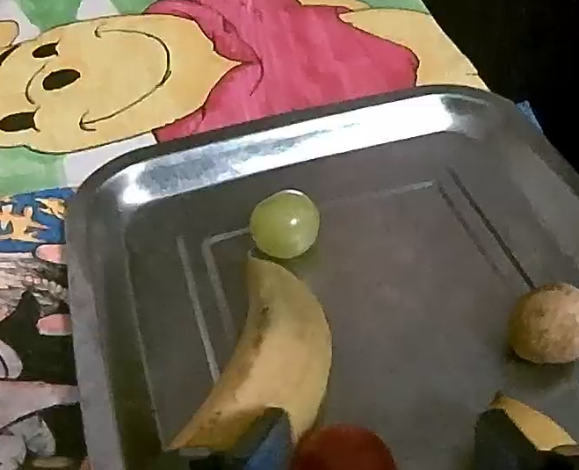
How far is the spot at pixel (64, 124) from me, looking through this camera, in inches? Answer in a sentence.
The depth of the spot at pixel (64, 124) is 13.1 in.
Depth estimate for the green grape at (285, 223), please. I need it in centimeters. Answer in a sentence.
The green grape at (285, 223) lies at roughly 23.8 cm from the camera.
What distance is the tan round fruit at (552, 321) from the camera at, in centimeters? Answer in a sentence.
The tan round fruit at (552, 321) appears at a camera distance of 19.3 cm.
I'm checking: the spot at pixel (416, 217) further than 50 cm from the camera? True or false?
False
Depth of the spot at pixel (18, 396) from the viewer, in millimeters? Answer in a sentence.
From where the picture was taken, the spot at pixel (18, 396) is about 207 mm away.
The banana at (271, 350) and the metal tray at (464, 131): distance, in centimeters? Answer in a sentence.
distance from the banana at (271, 350) to the metal tray at (464, 131) is roughly 16.2 cm
